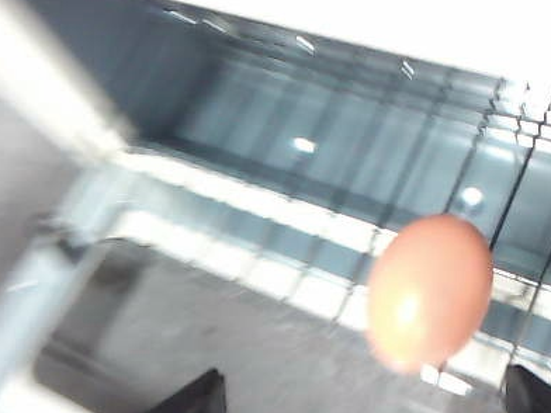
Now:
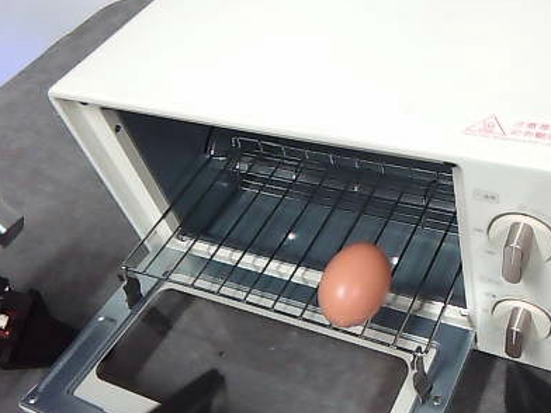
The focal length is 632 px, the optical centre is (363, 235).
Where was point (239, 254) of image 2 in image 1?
[228, 181]
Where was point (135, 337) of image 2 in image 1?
[87, 299]
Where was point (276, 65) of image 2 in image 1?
out of view
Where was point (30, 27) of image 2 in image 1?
out of view
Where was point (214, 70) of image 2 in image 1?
out of view
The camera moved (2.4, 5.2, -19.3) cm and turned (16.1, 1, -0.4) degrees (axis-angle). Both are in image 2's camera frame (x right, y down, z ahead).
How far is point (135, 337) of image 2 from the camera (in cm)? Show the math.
Same point in image 1: (87, 299)
Lens distortion: small
With the camera's turn undone = (87, 299) rotated by (-16.1, -1, 0.4) degrees = (52, 488)
Shift in y = 488 - 337 = 151 px
Pixels from centre = 488 - 235 = 253 px
Depth = (focal length · move down - pixels from centre · move ahead) / shift = (632 · 5.2 - 253 · (-19.3)) / 151 = (3286.4 - (-4882.9)) / 151 = 8169.3 / 151 = 54.1 cm
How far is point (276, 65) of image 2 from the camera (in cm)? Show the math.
Same point in image 1: out of view, so can't triangulate
Depth by eye ≈ 39.7 cm
